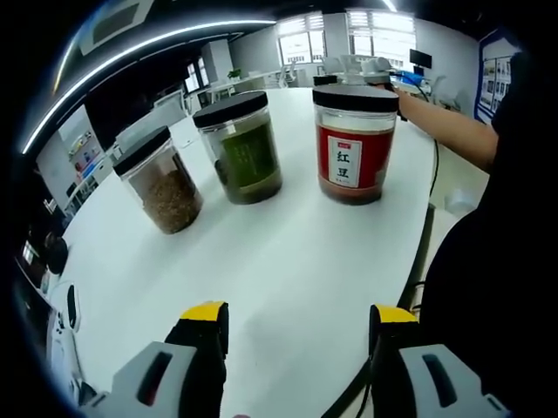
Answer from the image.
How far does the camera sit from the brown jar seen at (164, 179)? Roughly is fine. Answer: 0.16 m
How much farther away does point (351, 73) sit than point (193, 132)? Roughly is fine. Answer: 0.87 m
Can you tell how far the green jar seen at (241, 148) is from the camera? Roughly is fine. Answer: 0.16 m
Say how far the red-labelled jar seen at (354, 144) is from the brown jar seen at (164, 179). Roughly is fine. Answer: 0.20 m
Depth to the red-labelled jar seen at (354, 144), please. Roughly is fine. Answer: 0.14 m
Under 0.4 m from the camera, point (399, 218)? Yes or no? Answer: Yes
